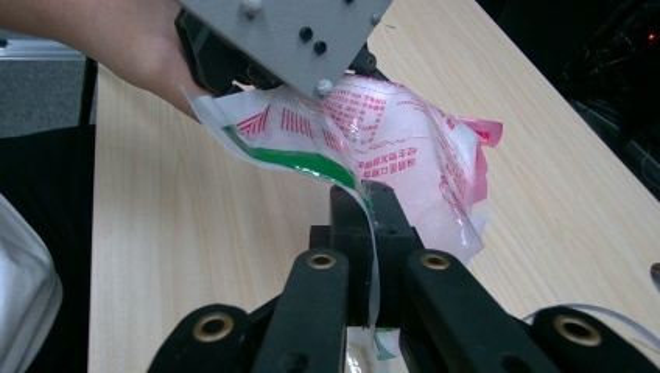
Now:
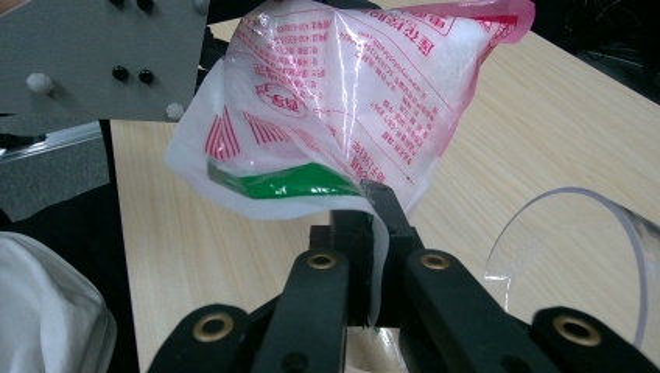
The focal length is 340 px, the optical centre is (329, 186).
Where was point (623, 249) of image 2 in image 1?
hidden
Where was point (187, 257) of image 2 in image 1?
[162, 241]
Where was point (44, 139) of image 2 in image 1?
[4, 45]
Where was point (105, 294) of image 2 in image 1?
[54, 255]
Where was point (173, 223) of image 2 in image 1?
[152, 199]
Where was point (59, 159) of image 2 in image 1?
[19, 72]
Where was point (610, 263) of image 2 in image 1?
hidden
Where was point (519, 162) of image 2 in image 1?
[512, 212]
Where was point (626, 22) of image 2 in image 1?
[615, 84]
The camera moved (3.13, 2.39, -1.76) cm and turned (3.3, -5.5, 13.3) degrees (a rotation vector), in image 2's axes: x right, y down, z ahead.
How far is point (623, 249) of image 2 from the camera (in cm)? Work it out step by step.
Same point in image 1: hidden, so can't triangulate
Depth by eye ≈ 28.7 cm
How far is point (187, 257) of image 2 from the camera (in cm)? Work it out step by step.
Same point in image 1: (162, 241)
Lens distortion: small
With the camera's turn undone = (162, 241) rotated by (-3.3, 5.5, -13.3) degrees = (217, 291)
Parallax in y = 291 − 257 = 34 px
Pixels from centre = 291 − 186 = 105 px
Depth = (focal length × move down − pixels from centre × move ahead) / parallax = (340 × 2.39 − 105 × (-1.76)) / 34 = (812.6 − (-184.8)) / 34 = 997.4 / 34 = 29.3 cm
